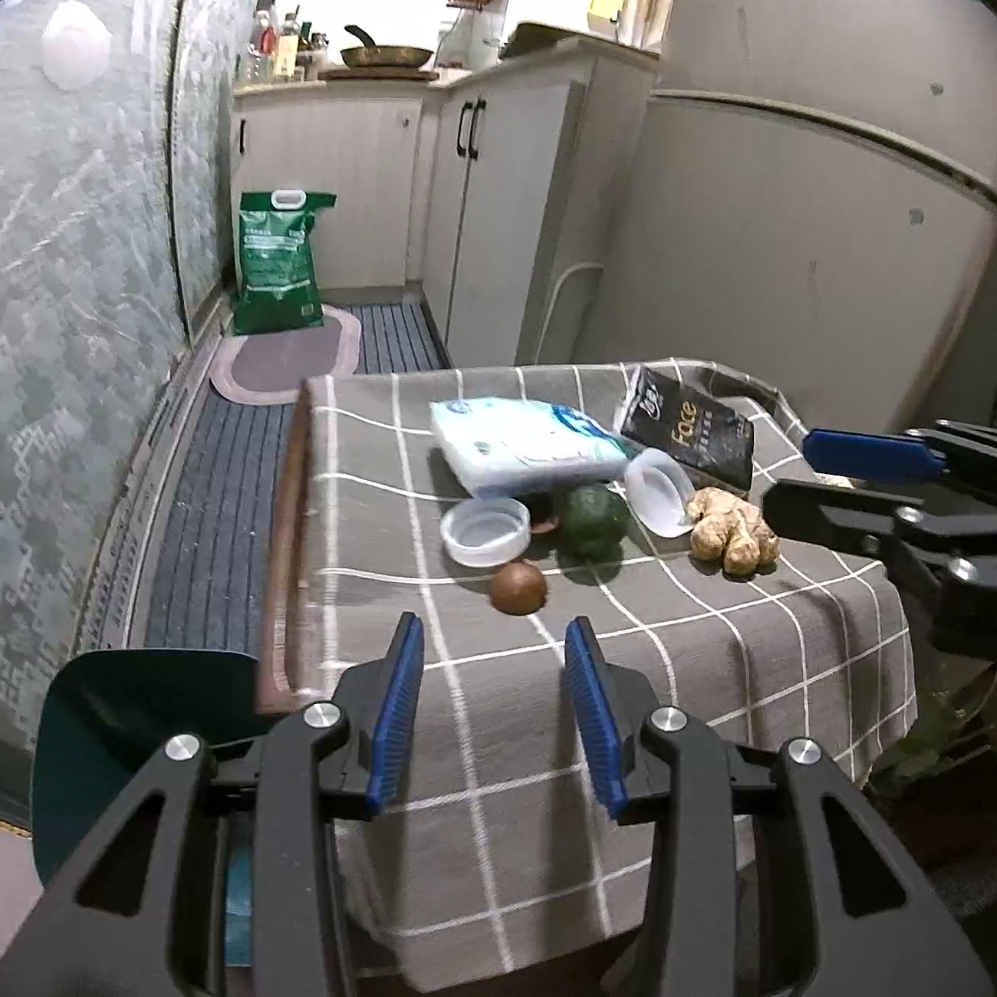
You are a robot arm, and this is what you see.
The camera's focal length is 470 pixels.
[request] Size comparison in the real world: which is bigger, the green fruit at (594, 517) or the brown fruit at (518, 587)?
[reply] green fruit
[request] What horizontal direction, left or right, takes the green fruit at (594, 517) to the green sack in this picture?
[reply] left
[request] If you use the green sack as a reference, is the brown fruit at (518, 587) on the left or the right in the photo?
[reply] right
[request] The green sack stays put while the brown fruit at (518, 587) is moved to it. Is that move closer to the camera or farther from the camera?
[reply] farther
